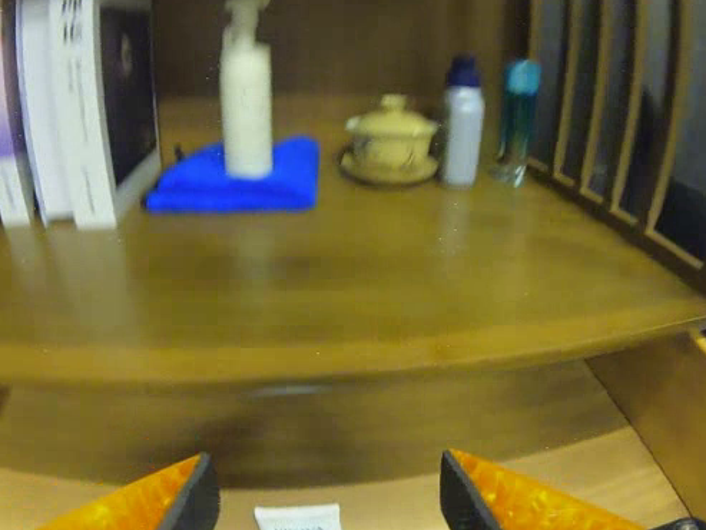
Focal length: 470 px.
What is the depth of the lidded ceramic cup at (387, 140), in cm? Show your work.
Actual size ≈ 7.3 cm
Opposite edges: (348, 140), (433, 140)
Apparent size = 433 - 348 = 85 px
Distance = focal length × actual size / apparent size = 470 × 7.3 / 85 = 40.4 cm
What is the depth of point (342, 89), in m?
0.461
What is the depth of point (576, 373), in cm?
32.5
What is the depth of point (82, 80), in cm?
27.2
